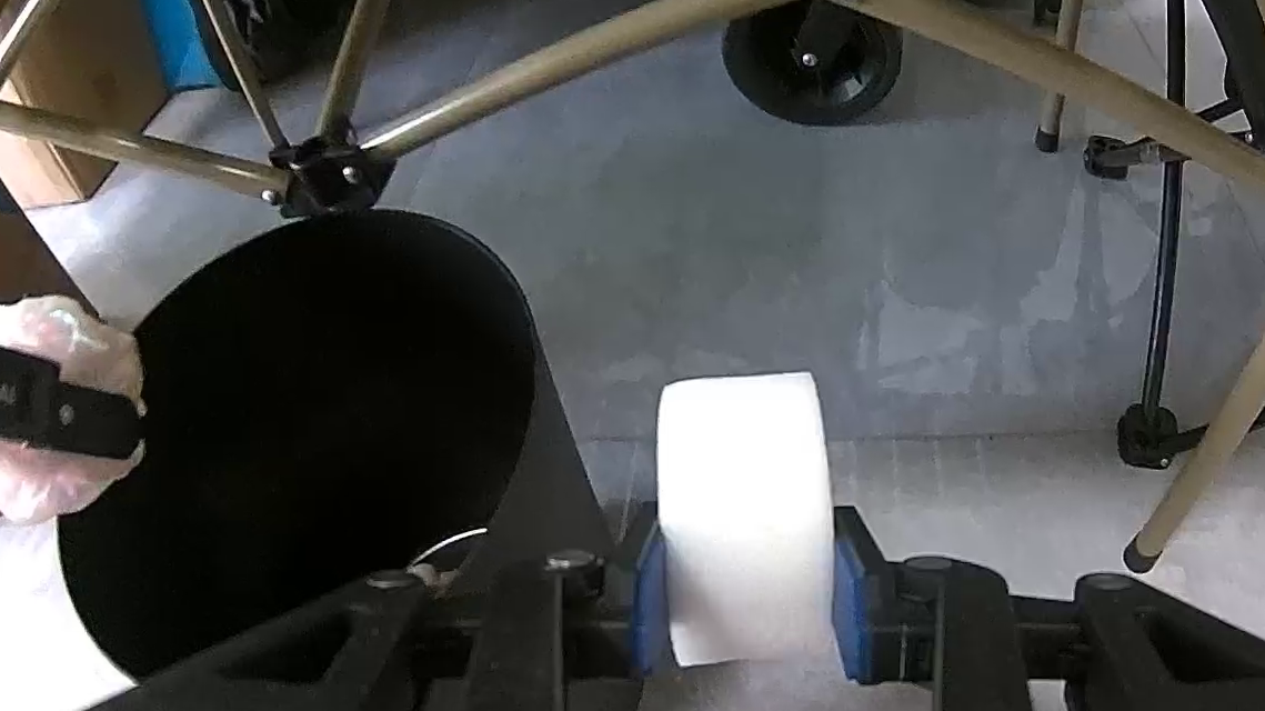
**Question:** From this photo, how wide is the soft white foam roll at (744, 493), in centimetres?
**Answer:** 3 centimetres.

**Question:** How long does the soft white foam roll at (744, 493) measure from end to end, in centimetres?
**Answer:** 5 centimetres.

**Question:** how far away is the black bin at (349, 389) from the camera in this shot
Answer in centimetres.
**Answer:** 39 centimetres.

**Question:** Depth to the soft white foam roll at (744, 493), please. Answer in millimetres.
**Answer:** 127 millimetres.

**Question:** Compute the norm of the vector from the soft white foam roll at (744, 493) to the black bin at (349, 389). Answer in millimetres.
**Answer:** 336 millimetres.

